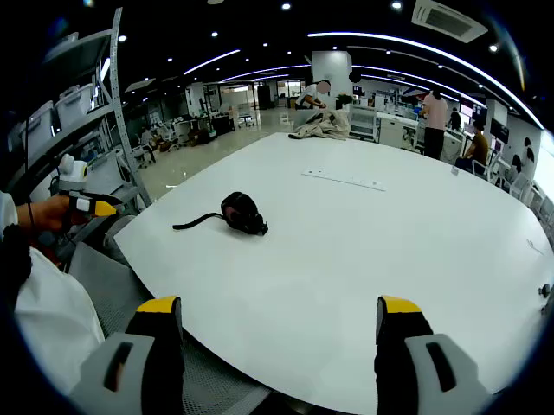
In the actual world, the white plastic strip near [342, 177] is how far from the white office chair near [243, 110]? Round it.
574 cm
